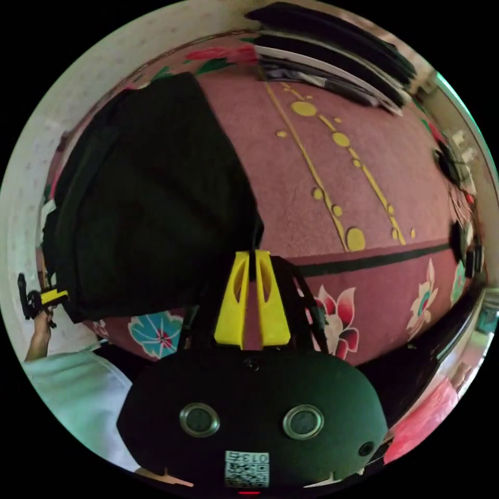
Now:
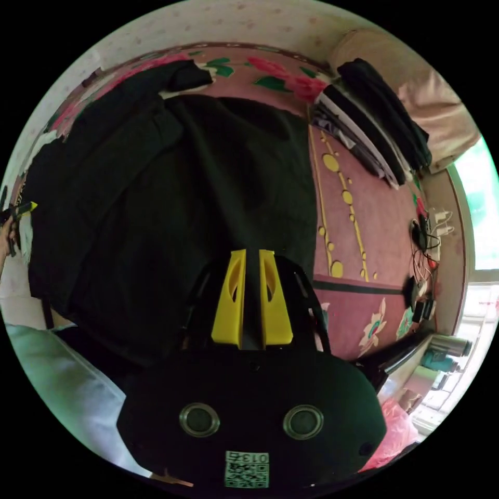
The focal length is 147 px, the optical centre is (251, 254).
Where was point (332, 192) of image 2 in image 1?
[317, 140]
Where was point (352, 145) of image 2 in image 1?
[323, 81]
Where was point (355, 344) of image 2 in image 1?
[402, 329]
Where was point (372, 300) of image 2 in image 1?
[415, 267]
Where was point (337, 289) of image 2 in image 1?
[362, 267]
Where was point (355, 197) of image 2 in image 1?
[353, 137]
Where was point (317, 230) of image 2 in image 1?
[311, 194]
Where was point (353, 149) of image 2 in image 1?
[327, 86]
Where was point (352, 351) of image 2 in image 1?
[399, 338]
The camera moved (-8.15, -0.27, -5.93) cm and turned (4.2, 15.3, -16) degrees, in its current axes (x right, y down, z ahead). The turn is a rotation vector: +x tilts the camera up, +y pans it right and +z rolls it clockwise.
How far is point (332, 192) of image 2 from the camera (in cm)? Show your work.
In image 1: (317, 140)
Lens distortion: too large to triangulate
Estimated depth ~ 28.1 cm
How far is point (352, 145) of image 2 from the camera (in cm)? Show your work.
In image 1: (323, 81)
Lens distortion: too large to triangulate
Estimated depth ~ 28.6 cm
